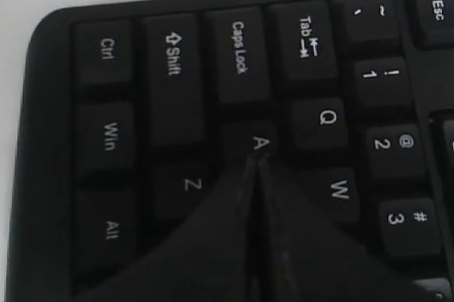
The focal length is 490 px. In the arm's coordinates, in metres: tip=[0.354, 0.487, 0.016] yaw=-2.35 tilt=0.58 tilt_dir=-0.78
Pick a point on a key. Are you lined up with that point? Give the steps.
Key: pixel (260, 143)
Where the gripper would land: (252, 212)
Error right in the image ≈ 0.001 m
Error up in the image ≈ 0.018 m
Image right, in the arm's axes = (cos(yaw), sin(yaw)) = (cos(-2.35), sin(-2.35)) = (-0.703, -0.711)
Image up, in the arm's axes = (-sin(yaw), cos(yaw)) = (0.711, -0.703)
Move = error right × image right + error up × image up = 0.001 × (-0.703, -0.711) + 0.018 × (0.711, -0.703) = (0.012, -0.013) m
New position = tip + move = (0.354, 0.487) + (0.012, -0.013) = (0.366, 0.474) m
Distance to move = √(0.012² + (-0.013)²) = 0.018 m
Lined up (within 0.02 m)? 0.018 < 0.02, so yes
